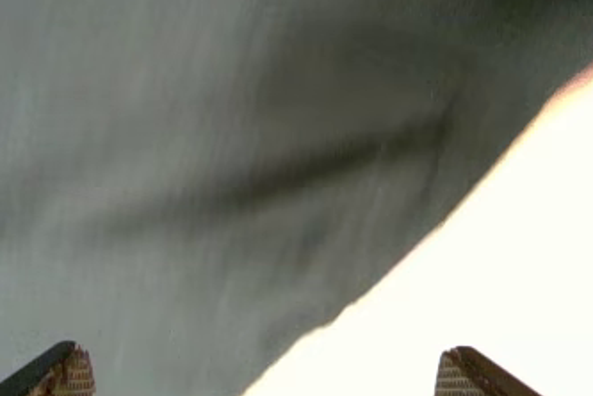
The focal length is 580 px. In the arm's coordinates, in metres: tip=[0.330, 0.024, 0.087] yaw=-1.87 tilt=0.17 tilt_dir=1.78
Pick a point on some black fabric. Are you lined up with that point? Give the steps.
Black fabric: at (127, 77)
Spot straight below the gripper: (309, 123)
Offset right in the picture ~ -0.058 m
Offset up in the picture ~ 0.011 m
Picture right, in the arm's axes = (cos(yaw), sin(yaw)) = (cos(-1.87), sin(-1.87)) = (-0.295, -0.956)
Picture up, in the arm's axes = (-sin(yaw), cos(yaw)) = (0.956, -0.295)
Move = offset right * picture right + offset up * picture up = -0.058 * (-0.295, -0.956) + 0.011 * (0.956, -0.295) = (0.028, 0.052) m
New position = tip + move = (0.330, 0.024) + (0.028, 0.052) = (0.358, 0.076) m
Distance to move = sqrt(0.028**2 + 0.052**2) = 0.059 m
Lined up (within 0.02 m)? 0.059 >= 0.02, so no
